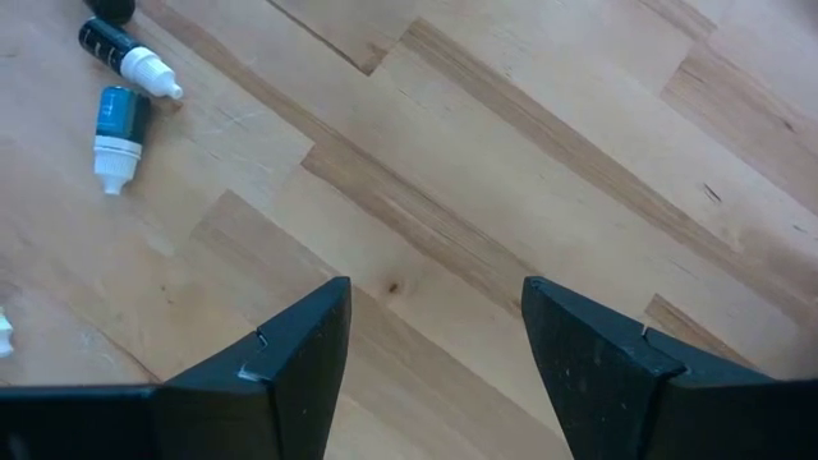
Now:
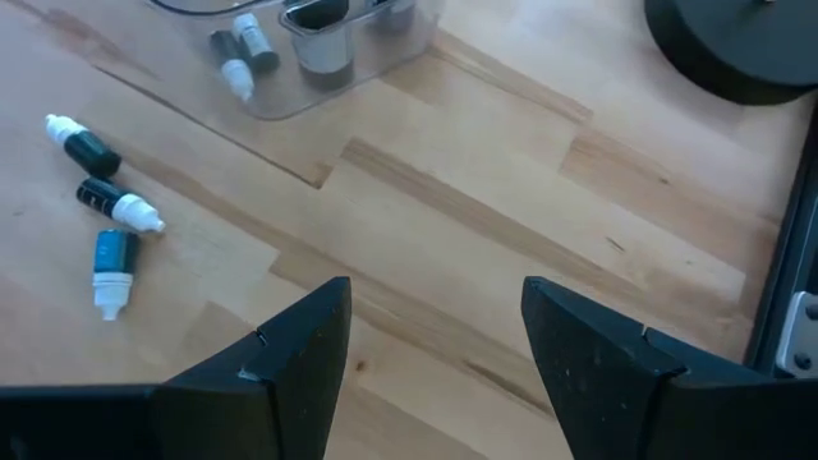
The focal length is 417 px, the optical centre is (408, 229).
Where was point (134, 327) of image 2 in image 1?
[141, 207]
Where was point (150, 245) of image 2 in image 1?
[164, 115]
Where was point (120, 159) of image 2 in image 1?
[134, 4]
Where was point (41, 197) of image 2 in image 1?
[39, 38]
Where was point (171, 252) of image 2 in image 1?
[189, 126]
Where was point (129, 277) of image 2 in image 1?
[137, 148]
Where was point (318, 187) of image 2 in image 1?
[368, 73]
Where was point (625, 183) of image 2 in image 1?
[738, 121]
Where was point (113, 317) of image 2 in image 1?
[115, 191]
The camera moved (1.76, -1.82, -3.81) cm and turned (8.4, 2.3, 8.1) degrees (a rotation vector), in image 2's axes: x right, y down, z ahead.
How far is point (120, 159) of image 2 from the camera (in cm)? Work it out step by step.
Same point in image 1: (134, 4)
Lens distortion: small
Corrected for the turn = (134, 4) rotated by (-8.4, -2.3, -8.1) degrees = (102, 112)
Shift in y = 112 - 159 = -47 px
Pixels from centre = 112 - 229 = -117 px
Depth = (focal length * move down - pixels from centre * move ahead) / shift = (417 * (-1.82) - (-117) * (-3.81)) / (-47) = (-758.94 - 445.77) / (-47) = -1204.71 / (-47) = 25.6 cm
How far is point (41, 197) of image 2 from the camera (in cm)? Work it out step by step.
Same point in image 1: (39, 38)
Lens distortion: small
Corrected for the turn = (39, 38) rotated by (-8.4, -2.3, -8.1) degrees = (7, 155)
Shift in y = 155 - 197 = -42 px
Pixels from centre = 155 - 229 = -74 px
Depth = (focal length * move down - pixels from centre * move ahead) / shift = (417 * (-1.82) - (-74) * (-3.81)) / (-42) = (-758.94 - 281.94) / (-42) = -1040.88 / (-42) = 24.8 cm
